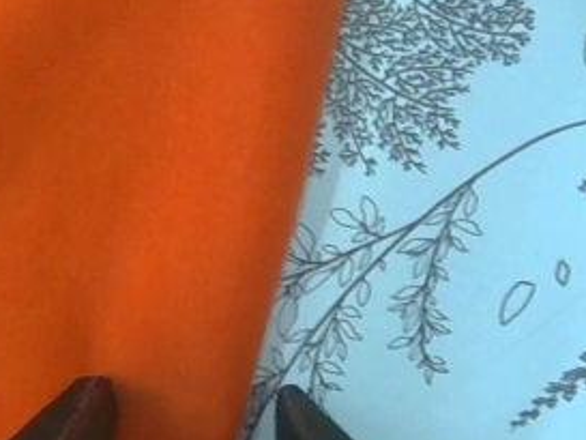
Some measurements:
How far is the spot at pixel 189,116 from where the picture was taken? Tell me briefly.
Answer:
Approximately 5.5 inches.
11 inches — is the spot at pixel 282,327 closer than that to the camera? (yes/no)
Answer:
Yes
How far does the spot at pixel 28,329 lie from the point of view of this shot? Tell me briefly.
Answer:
About 5.6 inches from the camera.
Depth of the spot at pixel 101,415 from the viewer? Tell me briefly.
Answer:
Approximately 5.3 inches.
